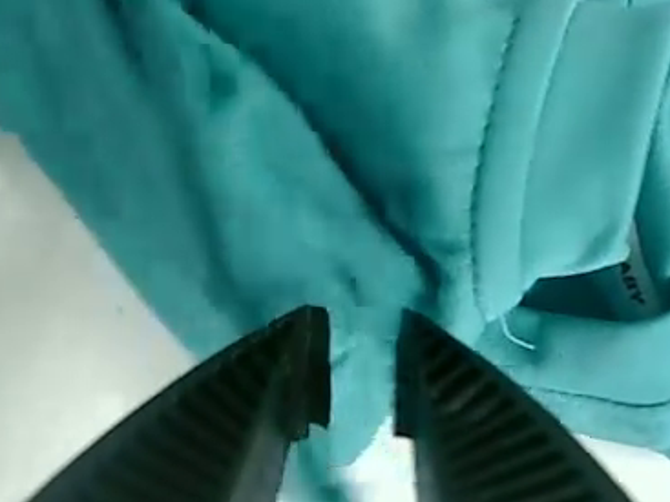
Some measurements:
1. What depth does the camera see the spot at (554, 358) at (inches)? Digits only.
6.6
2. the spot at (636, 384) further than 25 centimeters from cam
no
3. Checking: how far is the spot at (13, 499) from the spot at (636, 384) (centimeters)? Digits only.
13.1
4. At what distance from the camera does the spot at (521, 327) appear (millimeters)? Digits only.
167
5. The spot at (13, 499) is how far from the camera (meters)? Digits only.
0.175
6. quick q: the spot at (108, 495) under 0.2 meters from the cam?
yes
